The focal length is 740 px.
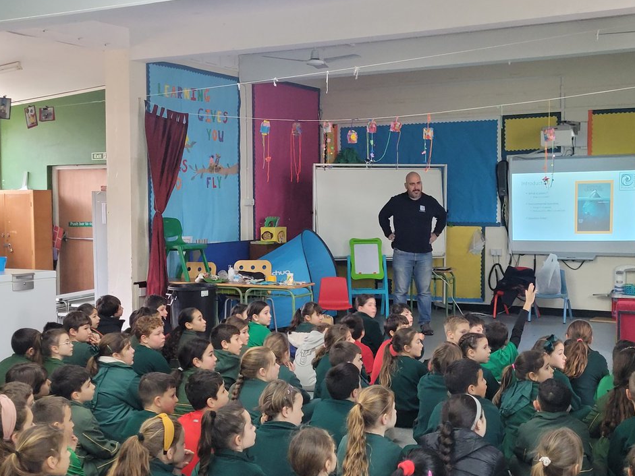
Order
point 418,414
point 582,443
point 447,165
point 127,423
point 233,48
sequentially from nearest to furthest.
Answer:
point 582,443 < point 127,423 < point 418,414 < point 233,48 < point 447,165

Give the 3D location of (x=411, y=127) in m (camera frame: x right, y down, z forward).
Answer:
(1.23, -1.45, 9.88)

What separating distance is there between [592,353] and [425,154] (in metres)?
5.96

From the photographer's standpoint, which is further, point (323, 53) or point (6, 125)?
point (6, 125)

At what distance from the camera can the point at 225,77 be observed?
27.5 feet

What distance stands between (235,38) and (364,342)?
291cm

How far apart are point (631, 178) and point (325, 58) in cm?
378

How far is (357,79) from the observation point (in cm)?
993

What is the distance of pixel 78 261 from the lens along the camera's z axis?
30.6 feet

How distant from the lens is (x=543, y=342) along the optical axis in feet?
12.9

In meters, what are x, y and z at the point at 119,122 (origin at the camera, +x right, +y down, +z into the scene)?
(-1.91, -1.12, 7.17)

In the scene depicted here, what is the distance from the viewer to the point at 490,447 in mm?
2720

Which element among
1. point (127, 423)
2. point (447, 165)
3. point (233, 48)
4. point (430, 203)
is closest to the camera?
point (127, 423)

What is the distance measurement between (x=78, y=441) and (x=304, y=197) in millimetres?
6928

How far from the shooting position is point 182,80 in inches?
306

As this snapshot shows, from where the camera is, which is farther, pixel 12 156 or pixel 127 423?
pixel 12 156

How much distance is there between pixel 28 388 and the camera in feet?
10.1

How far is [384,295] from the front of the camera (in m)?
8.55

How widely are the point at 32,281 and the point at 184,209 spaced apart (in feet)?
7.92

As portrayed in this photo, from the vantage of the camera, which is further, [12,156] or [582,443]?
[12,156]

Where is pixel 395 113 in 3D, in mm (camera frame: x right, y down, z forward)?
(1033, -1643, 9900)

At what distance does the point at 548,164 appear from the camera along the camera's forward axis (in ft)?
29.7

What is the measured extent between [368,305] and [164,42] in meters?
3.24
